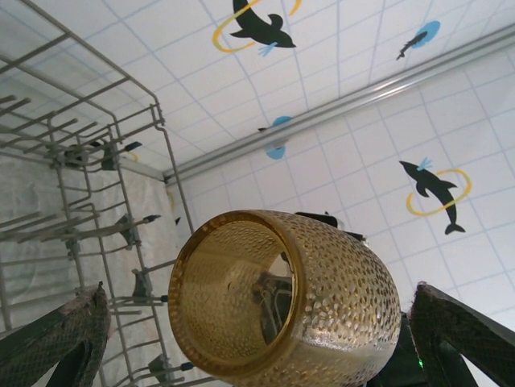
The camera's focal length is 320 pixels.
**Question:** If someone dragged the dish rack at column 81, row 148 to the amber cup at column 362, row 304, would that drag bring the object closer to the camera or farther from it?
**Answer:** Closer

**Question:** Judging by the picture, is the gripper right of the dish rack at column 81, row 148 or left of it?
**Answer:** Right

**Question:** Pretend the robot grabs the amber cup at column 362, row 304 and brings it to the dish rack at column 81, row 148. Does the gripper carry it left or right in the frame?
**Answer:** Left

